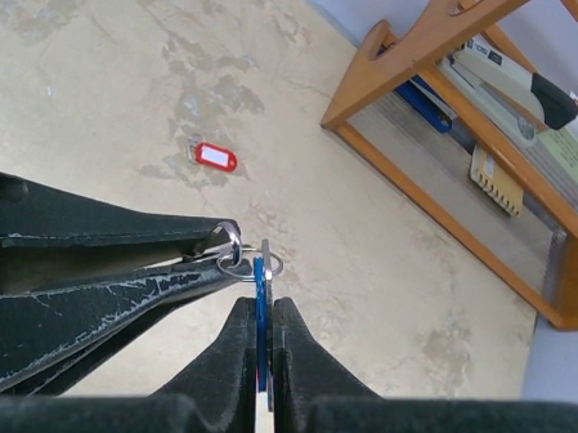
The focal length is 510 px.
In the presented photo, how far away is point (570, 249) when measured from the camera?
2.708ft

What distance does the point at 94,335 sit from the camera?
112mm

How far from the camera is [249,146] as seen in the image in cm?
56.1

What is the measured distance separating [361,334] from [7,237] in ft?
1.648

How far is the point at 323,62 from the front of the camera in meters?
0.657

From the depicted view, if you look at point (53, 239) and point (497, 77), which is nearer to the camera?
point (53, 239)

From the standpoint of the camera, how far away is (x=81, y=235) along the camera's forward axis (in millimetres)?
121

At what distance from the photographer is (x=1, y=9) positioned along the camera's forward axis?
46.0 cm

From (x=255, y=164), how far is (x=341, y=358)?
23.2 cm

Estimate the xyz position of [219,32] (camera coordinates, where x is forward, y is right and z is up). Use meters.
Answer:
(0.583, -0.079, 0.206)

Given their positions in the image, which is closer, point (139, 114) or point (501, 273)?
point (139, 114)

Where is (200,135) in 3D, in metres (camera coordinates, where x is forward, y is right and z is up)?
(0.532, -0.093, 0.083)

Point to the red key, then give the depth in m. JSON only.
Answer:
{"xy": [213, 155], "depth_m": 0.528}

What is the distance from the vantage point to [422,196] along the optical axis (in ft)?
2.176

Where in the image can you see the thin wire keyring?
(225,254)

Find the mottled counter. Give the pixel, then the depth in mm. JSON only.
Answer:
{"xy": [44, 14], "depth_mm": 480}

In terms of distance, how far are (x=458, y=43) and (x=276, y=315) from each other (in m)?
0.407

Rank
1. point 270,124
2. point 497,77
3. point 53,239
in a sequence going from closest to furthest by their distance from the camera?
point 53,239
point 497,77
point 270,124

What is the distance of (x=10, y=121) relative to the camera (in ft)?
1.431

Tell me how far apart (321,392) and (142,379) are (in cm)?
39.5
